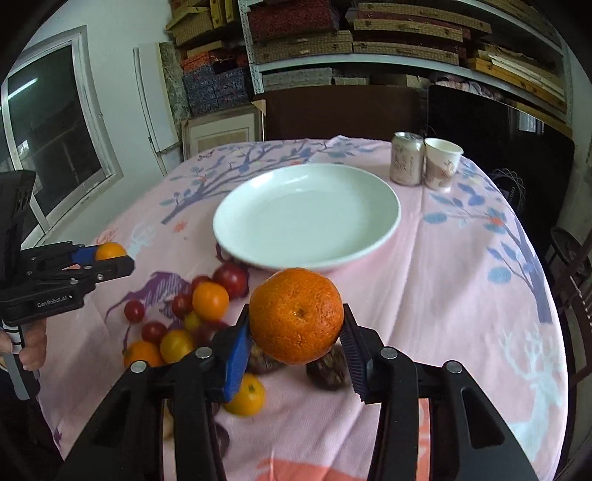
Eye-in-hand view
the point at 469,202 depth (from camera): 30.0 centimeters.
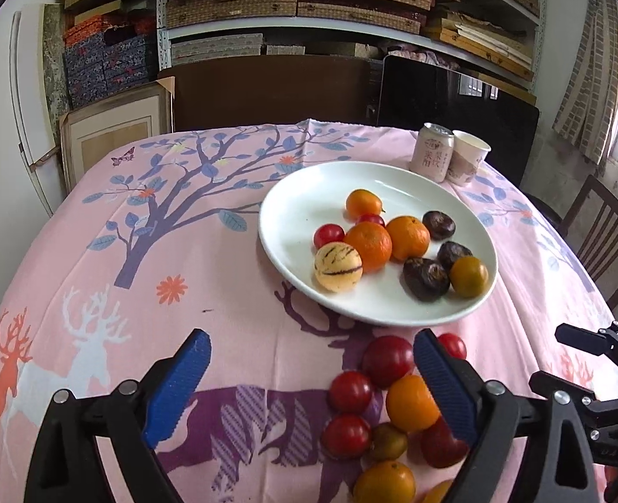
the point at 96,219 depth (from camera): 28.9 centimeters.
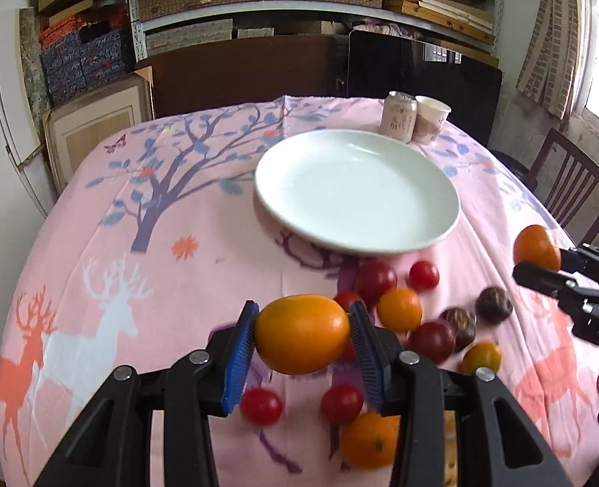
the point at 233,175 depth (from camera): 35.6 centimeters.
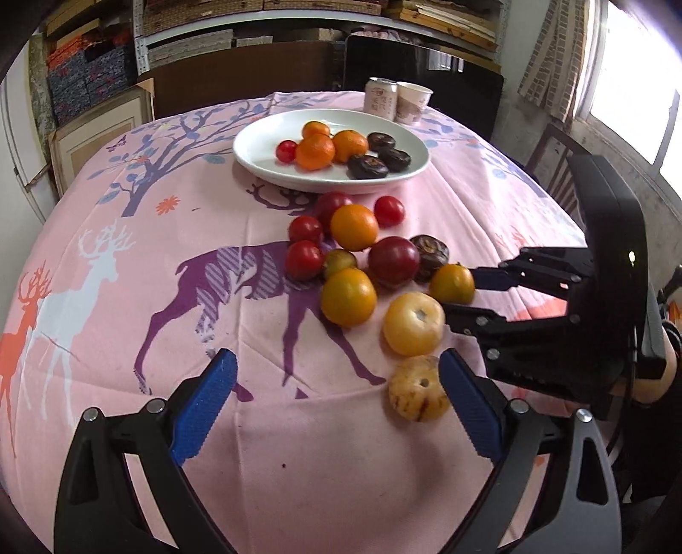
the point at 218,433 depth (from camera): 12.8 centimeters.
